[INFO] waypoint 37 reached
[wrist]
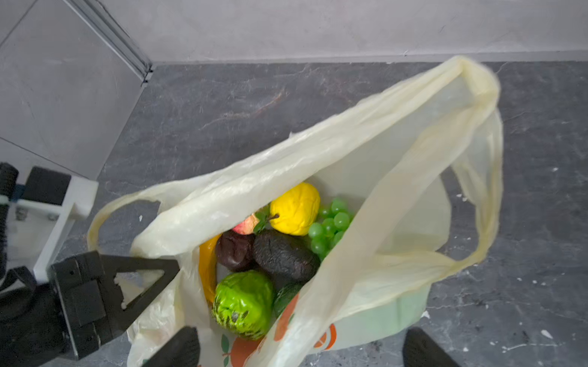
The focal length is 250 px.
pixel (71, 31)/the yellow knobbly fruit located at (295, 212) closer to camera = the yellow knobbly fruit located at (295, 212)
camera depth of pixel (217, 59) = 0.55 m
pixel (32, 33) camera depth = 0.48 m
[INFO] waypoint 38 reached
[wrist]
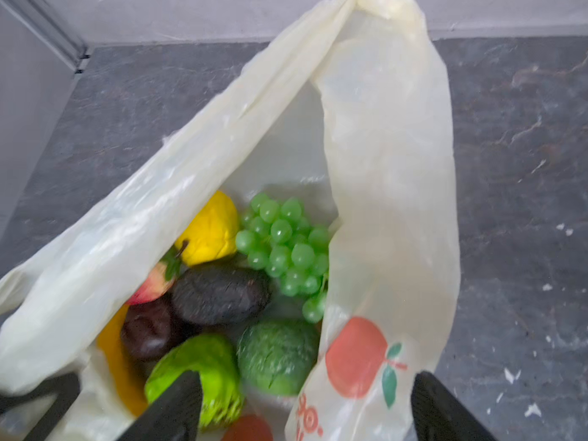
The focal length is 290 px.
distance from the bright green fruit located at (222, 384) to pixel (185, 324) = 0.07 m
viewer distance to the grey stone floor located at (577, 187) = 0.25 m
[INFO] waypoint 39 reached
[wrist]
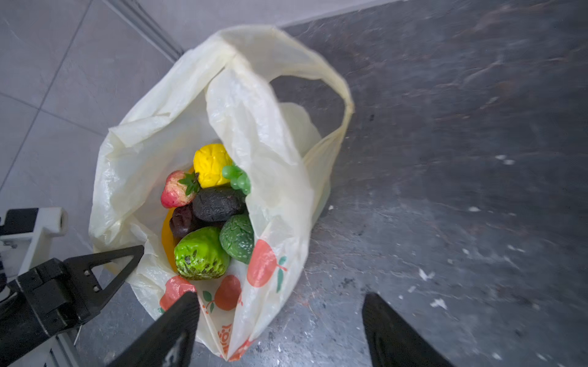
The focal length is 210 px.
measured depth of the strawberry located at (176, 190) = 0.31 m
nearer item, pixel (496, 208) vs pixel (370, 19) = pixel (496, 208)
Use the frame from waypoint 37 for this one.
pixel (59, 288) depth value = 0.19 m
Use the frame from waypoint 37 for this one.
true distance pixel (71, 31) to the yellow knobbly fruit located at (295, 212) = 0.59 m
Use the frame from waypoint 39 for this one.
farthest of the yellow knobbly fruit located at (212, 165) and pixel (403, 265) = the yellow knobbly fruit located at (212, 165)
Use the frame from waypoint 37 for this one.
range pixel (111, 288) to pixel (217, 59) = 0.47 m
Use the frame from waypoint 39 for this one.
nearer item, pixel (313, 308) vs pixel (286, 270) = pixel (286, 270)
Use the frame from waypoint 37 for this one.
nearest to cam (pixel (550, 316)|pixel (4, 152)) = pixel (550, 316)
